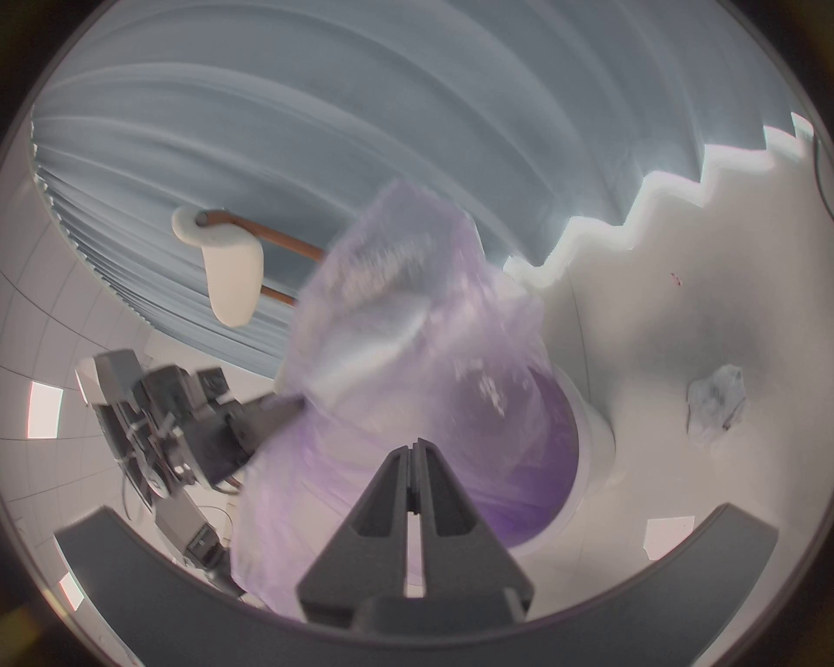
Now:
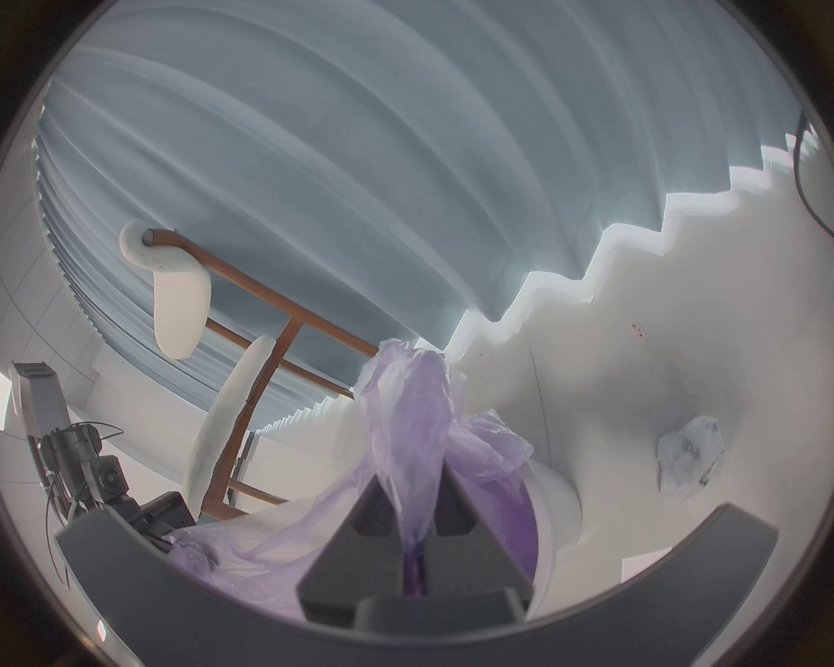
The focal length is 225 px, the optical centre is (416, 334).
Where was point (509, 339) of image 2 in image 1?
[552, 284]
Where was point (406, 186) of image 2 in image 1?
[445, 139]
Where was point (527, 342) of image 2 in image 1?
[570, 287]
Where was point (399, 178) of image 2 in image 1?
[438, 132]
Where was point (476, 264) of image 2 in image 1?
[518, 210]
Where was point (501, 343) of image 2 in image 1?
[544, 288]
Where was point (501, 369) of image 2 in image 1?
[544, 313]
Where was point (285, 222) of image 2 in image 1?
[330, 185]
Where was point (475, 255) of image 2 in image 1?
[517, 202]
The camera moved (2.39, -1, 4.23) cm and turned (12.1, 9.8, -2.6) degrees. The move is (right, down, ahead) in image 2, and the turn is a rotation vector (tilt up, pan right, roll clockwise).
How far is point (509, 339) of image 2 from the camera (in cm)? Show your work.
Same point in image 1: (552, 284)
Lens distortion: too large to triangulate
Depth by eye: about 57.2 cm
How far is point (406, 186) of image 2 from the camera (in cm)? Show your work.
Same point in image 1: (445, 139)
Lens distortion: too large to triangulate
Depth by eye: about 38.6 cm
